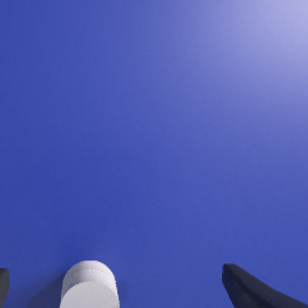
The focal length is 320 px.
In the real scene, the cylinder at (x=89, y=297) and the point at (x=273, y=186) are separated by 0.13 metres, point to point.
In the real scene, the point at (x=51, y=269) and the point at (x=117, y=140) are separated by 0.09 metres, point to point.
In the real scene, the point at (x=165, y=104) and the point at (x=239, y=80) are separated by 0.05 metres, point to point.
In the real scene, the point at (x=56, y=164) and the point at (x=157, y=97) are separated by 0.07 metres, point to point.
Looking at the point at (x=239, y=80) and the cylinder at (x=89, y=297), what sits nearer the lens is the cylinder at (x=89, y=297).
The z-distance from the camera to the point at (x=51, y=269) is 0.19 metres.
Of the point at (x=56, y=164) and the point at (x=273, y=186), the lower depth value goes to the point at (x=56, y=164).
